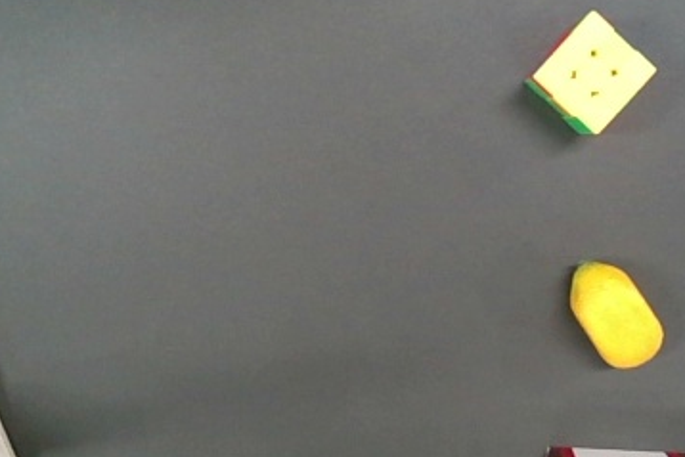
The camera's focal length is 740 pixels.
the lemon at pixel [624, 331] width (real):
4.4 centimeters
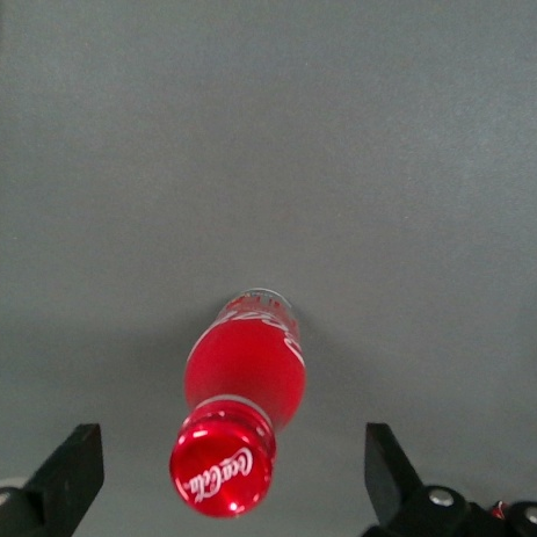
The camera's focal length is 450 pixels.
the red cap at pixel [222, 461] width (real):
2.6 centimeters
